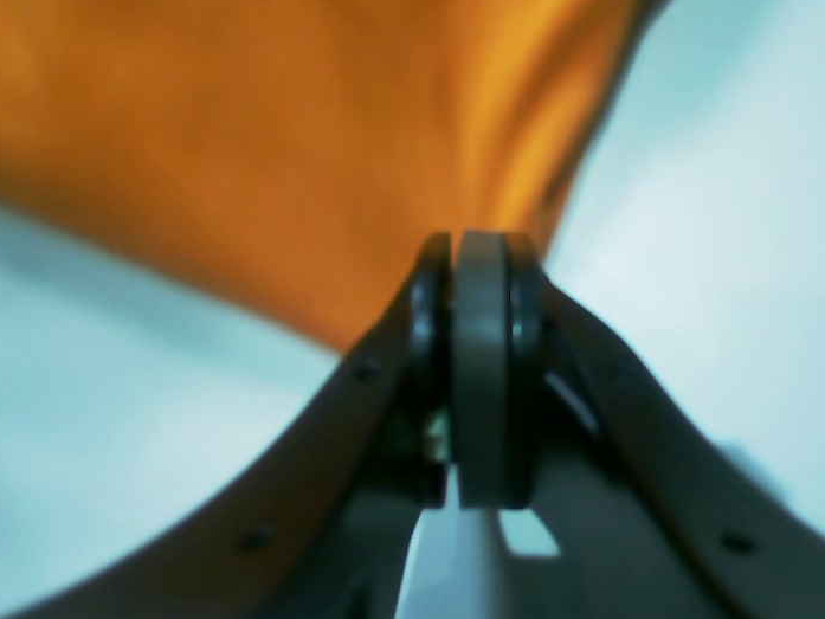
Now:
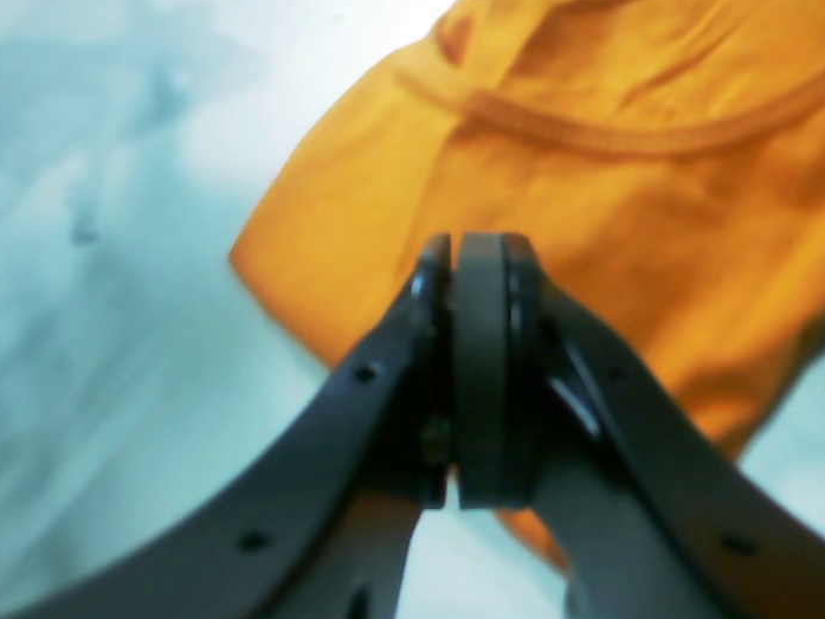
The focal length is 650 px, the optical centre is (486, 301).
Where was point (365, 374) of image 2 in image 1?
on the gripper
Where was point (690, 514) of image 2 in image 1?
on the gripper
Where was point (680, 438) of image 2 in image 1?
on the gripper
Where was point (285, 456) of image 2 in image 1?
on the gripper
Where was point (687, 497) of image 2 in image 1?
on the gripper
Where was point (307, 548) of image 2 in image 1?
on the gripper
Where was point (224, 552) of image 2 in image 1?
on the gripper
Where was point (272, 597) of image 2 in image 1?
on the gripper
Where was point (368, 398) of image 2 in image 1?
on the gripper
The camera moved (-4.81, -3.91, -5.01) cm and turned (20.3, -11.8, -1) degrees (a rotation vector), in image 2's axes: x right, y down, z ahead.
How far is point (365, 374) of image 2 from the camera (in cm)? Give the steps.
In image 1: it moves with the camera, so can't triangulate
Estimated depth: about 8.5 cm
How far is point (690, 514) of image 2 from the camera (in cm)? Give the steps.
In image 1: it moves with the camera, so can't triangulate
Estimated depth: about 6.1 cm
